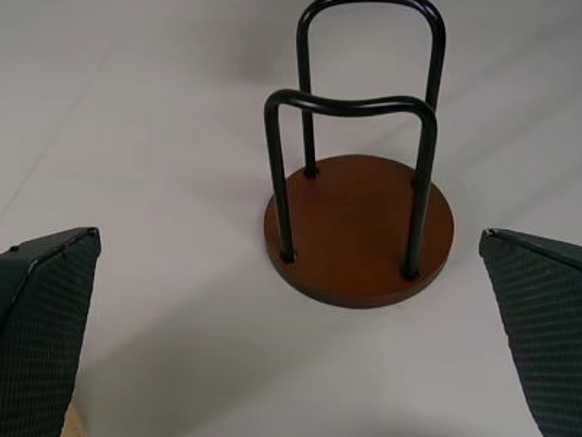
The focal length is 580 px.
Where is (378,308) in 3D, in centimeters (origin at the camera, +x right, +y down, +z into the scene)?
(4.3, 4.5, 29.5)

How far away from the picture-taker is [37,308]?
0.072m

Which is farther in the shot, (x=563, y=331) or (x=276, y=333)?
(x=276, y=333)

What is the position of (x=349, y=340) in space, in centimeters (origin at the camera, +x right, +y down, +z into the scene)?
(2.7, 5.9, 28.5)

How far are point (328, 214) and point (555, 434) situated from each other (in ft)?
0.800

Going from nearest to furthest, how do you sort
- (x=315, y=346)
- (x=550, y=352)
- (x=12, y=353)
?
(x=12, y=353), (x=550, y=352), (x=315, y=346)

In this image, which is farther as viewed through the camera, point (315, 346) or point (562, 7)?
point (562, 7)

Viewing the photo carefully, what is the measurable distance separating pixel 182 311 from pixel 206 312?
0.014 metres

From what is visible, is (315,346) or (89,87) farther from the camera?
(89,87)

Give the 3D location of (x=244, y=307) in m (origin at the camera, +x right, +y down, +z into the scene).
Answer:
(-0.025, 0.047, 0.303)

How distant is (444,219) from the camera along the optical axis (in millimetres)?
322

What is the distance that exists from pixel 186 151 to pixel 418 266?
173 mm

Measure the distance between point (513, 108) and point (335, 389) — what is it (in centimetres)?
23.0

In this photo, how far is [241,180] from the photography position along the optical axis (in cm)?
36.0

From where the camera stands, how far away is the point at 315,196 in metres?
0.337

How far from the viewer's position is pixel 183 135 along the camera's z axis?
0.394 meters

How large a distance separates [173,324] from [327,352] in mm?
81

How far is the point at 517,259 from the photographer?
0.319 ft

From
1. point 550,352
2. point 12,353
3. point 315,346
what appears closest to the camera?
point 12,353

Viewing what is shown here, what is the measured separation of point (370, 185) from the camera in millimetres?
339

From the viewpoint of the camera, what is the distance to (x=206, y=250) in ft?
1.076

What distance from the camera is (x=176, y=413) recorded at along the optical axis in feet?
0.886

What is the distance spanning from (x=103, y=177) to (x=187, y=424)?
0.601 ft
